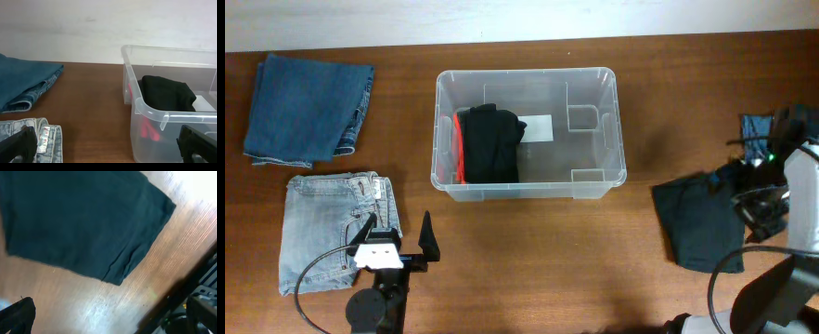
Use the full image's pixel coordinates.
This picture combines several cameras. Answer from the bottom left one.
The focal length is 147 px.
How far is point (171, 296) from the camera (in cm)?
30.1
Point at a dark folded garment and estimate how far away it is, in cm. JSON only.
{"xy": [80, 220], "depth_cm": 18.5}
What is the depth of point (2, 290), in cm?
26.3
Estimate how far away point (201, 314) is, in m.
0.08
